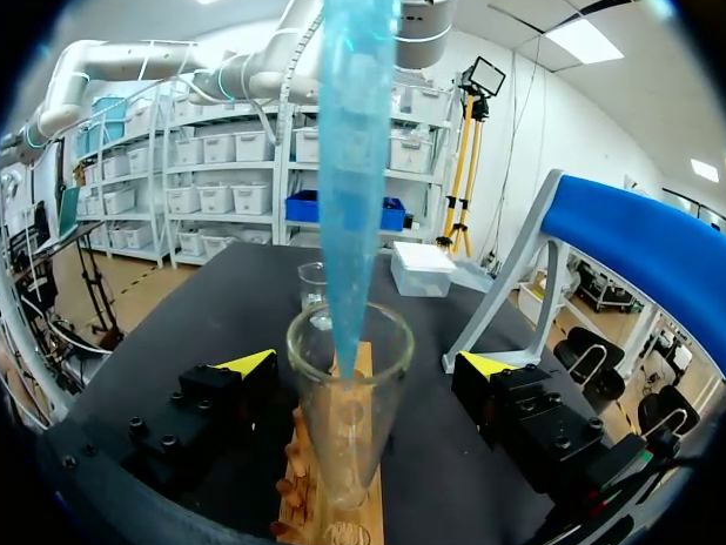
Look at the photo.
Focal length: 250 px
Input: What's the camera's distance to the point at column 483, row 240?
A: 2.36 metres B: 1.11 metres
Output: A
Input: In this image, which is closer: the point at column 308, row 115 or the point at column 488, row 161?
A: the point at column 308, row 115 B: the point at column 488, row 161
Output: A
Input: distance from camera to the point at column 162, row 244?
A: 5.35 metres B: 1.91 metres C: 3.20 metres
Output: B
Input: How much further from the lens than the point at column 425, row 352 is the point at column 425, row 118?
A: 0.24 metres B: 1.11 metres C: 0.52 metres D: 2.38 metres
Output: B
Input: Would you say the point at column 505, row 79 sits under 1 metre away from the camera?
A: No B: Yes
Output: A
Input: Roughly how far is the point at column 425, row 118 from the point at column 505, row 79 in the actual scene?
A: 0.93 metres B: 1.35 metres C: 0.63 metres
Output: B
